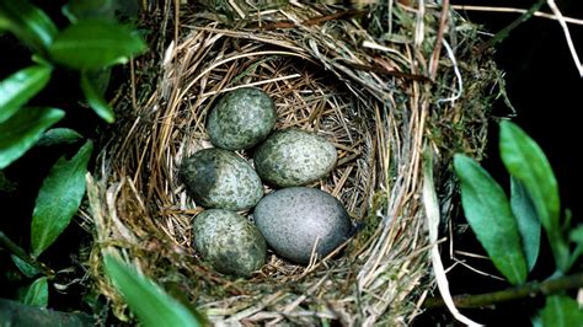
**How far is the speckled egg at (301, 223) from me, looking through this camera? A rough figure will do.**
301 mm.

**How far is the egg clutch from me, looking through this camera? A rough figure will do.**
313 mm.

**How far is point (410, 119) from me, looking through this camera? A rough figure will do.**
275 mm.

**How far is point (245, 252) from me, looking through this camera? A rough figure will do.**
297 mm.

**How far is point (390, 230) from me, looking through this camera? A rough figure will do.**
274 mm.

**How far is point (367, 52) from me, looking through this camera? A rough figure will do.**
281 mm.

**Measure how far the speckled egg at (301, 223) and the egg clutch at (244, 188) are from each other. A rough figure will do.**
21 mm.

